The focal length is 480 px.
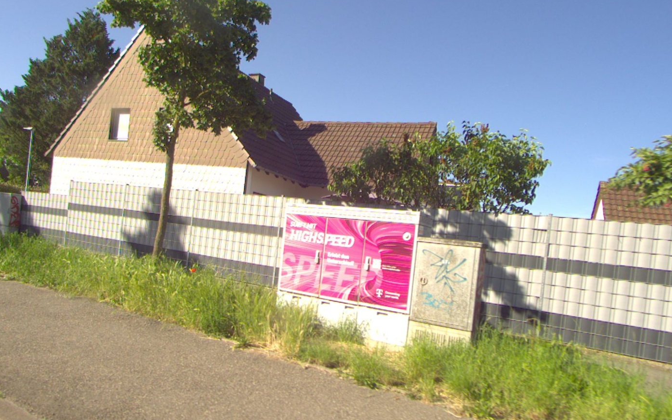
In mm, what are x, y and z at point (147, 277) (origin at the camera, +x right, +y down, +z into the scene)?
(-2646, 912, 6535)

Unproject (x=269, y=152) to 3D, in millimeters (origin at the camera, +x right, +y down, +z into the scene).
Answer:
(-2353, -1920, 16786)

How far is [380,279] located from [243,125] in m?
3.49

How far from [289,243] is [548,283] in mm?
3973

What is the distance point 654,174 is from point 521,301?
386 centimetres

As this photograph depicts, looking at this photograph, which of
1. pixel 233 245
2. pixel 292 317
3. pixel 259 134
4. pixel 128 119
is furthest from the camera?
pixel 128 119

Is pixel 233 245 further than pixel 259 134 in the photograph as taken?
Yes

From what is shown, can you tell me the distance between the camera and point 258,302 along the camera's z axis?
6252 millimetres

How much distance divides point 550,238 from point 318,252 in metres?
3.62

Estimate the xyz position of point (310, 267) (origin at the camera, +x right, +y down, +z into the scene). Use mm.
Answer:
(-358, 769, 6527)

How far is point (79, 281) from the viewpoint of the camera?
725 centimetres

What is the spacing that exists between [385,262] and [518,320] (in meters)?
2.86

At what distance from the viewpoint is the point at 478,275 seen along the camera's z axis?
539 cm

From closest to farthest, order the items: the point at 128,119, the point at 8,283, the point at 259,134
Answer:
1. the point at 8,283
2. the point at 259,134
3. the point at 128,119

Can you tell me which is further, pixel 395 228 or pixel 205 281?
pixel 205 281

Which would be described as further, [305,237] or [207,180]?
[207,180]

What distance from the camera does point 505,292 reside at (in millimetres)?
7624

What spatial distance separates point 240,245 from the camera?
10.4 metres

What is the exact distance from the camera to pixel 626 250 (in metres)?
6.91

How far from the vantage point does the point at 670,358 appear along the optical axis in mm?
6508

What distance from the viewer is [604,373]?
4.49 meters

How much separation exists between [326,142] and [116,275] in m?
13.7

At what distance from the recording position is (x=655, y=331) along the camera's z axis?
261 inches
